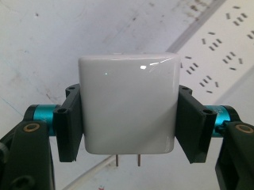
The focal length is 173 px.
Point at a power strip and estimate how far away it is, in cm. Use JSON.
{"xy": [229, 43], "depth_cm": 23.0}
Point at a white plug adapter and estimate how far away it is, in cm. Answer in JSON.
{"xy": [127, 102], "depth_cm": 9.3}
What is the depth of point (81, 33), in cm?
26.6
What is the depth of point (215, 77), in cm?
23.6
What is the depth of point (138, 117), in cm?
9.5
